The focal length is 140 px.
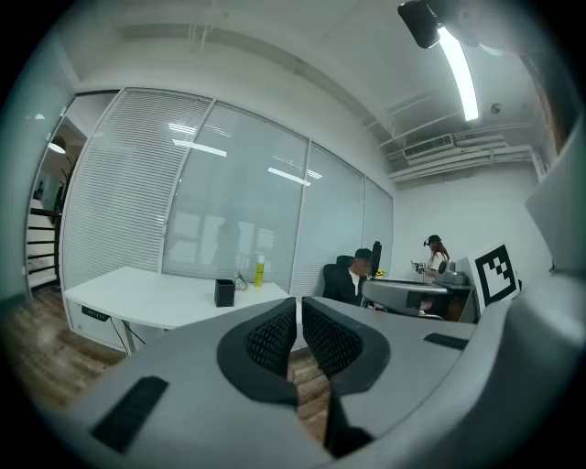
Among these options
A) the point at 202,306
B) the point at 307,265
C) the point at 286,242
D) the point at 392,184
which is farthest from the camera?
the point at 392,184

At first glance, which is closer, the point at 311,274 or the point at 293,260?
the point at 293,260

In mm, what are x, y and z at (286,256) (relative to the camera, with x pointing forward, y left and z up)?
(1257, 76, -208)

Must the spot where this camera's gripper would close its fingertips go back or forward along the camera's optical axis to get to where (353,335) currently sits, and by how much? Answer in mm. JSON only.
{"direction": "back", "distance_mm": 53}

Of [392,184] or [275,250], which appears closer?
[275,250]

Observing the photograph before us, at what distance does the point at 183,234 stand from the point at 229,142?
84.7 centimetres

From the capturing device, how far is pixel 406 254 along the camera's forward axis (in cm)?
219.0

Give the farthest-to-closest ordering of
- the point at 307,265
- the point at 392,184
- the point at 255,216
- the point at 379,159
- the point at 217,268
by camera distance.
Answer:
1. the point at 392,184
2. the point at 379,159
3. the point at 307,265
4. the point at 255,216
5. the point at 217,268

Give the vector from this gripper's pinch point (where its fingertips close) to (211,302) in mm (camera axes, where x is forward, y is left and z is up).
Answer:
(488, 432, -300)

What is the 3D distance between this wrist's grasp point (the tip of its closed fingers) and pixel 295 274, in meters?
1.24

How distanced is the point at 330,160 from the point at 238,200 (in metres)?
1.24

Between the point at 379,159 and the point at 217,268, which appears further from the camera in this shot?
the point at 379,159

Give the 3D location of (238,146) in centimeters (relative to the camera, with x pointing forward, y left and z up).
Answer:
(104.3, 48.8, 76.5)

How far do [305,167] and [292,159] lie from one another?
161 millimetres

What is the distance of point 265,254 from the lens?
3.807 feet

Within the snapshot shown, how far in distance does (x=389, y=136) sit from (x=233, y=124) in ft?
9.56

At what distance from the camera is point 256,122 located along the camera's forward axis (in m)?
1.12

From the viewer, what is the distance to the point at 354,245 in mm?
1762

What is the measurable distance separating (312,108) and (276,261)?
200.5 cm

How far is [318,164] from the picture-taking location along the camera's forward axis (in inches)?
58.43

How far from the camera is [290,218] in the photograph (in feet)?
4.22

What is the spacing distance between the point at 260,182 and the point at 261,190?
67 mm

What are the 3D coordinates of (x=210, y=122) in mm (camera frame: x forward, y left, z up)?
(904, 738, 976)

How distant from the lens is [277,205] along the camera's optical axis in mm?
1225

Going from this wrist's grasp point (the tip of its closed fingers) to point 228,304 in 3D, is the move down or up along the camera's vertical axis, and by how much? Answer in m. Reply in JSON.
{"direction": "down", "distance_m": 0.304}

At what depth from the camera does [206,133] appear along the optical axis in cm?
90.0

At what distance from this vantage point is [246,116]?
106.6 cm
